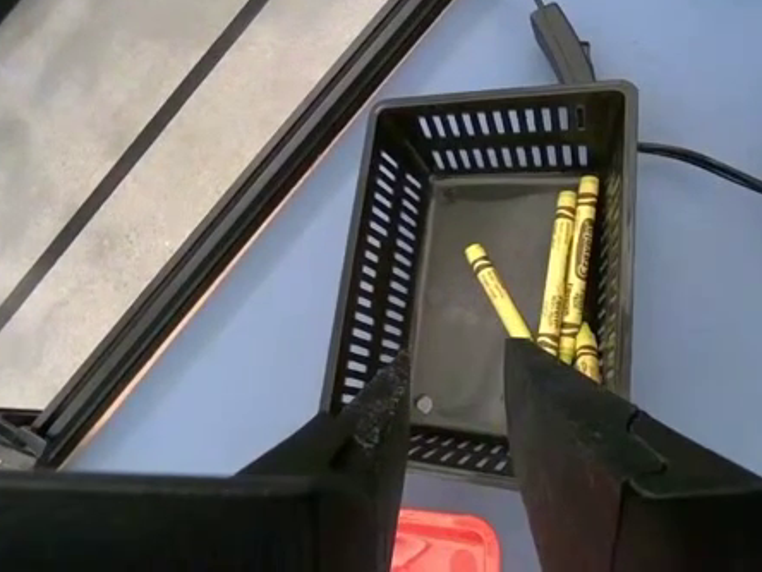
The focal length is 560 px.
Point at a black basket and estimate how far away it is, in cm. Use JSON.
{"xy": [472, 153], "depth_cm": 26.4}
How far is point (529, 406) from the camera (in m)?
0.087
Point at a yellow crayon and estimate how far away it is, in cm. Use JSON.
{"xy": [514, 322], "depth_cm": 24.7}
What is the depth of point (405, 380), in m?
0.088
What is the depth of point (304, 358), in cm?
28.8
